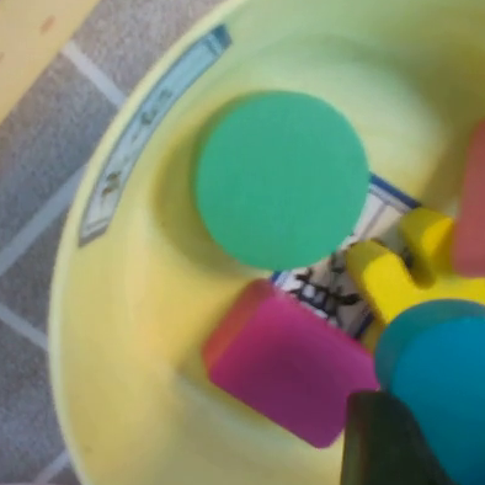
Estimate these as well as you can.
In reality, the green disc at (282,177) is 33 millimetres wide.
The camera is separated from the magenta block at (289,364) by 151 millimetres.
